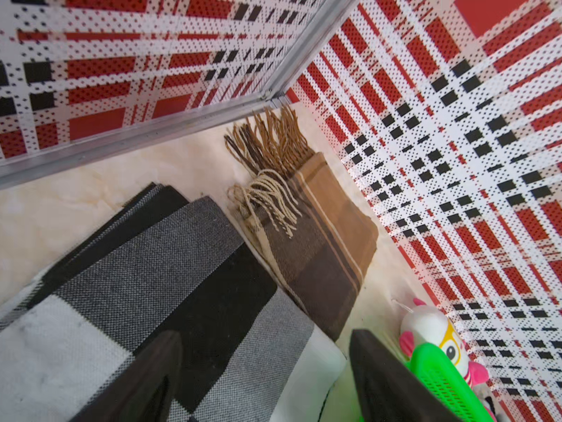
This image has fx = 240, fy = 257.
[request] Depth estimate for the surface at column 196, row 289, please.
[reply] around 24.8 cm
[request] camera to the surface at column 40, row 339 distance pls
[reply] around 16.0 cm
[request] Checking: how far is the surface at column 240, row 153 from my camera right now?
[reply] around 39.3 cm
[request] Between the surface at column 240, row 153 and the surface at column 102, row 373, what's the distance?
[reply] around 31.0 cm
